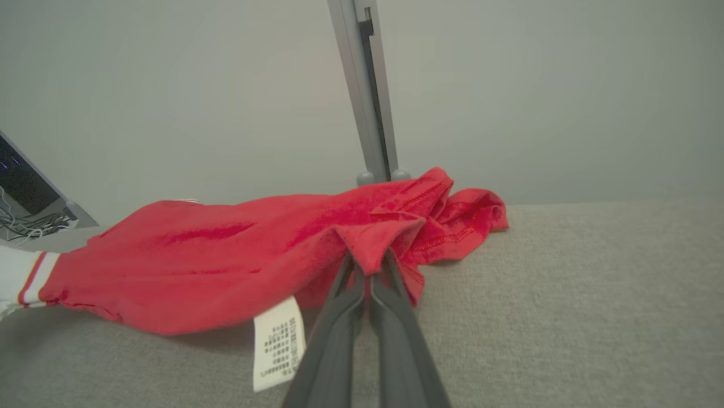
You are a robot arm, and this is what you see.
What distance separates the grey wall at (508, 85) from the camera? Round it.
43 cm
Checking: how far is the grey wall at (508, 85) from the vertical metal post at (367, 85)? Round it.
23 cm
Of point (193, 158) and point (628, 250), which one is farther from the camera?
point (193, 158)
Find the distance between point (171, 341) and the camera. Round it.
19 cm
